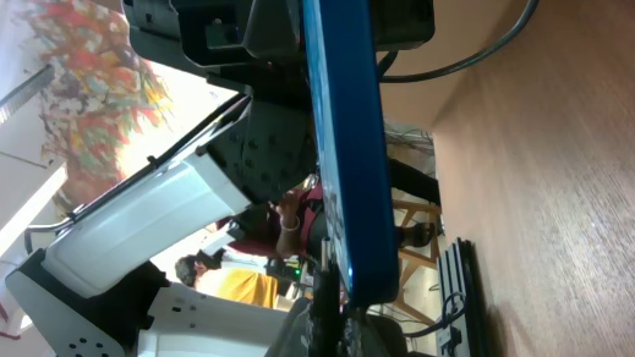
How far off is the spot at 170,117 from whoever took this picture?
~3.0 m
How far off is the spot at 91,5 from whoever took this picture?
~2.5 m
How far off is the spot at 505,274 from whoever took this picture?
~0.5 m
